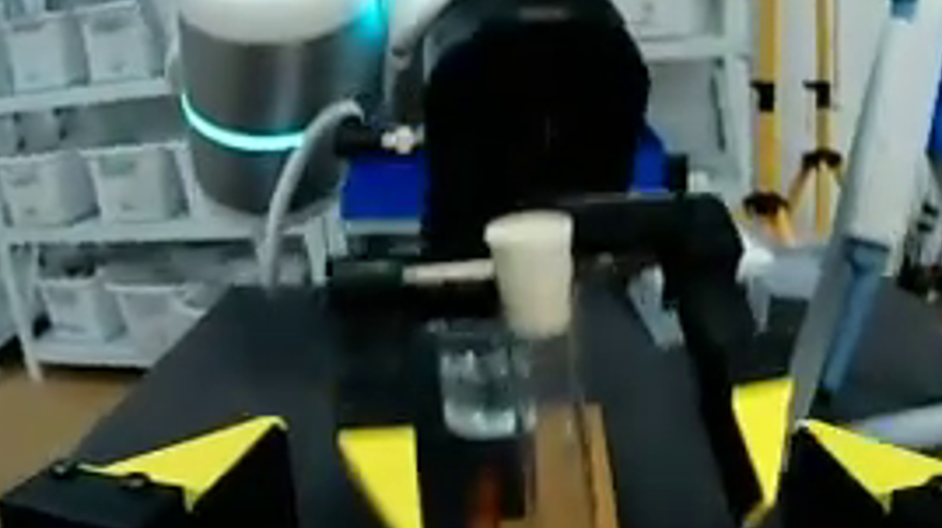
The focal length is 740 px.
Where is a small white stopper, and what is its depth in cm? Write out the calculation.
Pixel: (534, 246)
Edge pixels: (525, 211), (537, 337)
Size in pixels = sqrt((537 - 525)^2 + (337 - 211)^2) = 127 px
Actual size: about 3.2 cm
Distance from the camera = focal length * actual size / size in pixels = 740 * 3.2 / 127 = 18.6 cm
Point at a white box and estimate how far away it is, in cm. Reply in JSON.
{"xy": [43, 190], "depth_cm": 188.4}
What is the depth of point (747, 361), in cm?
20.3
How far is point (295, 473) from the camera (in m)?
0.425
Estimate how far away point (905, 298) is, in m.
0.613
